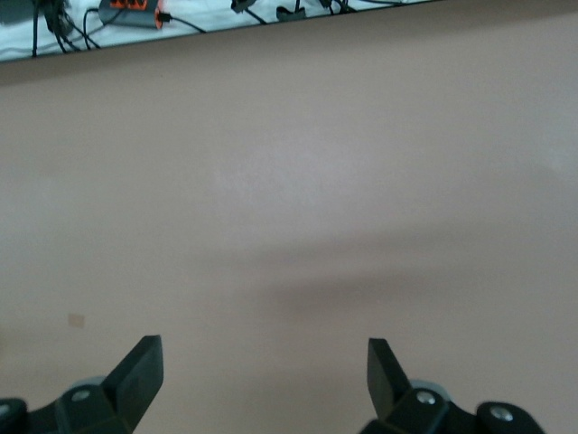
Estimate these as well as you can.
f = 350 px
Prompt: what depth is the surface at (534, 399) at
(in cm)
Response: It's 55.7 cm away.

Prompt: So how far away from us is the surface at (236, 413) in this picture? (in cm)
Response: About 59.7 cm from the camera.

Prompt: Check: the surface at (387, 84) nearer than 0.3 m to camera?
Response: No.

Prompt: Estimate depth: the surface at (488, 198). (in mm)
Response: It's 560 mm away.

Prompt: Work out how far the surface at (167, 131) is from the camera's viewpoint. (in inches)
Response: Depth: 23.3 in.

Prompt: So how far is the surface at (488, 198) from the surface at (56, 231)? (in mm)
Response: About 735 mm, straight-line.

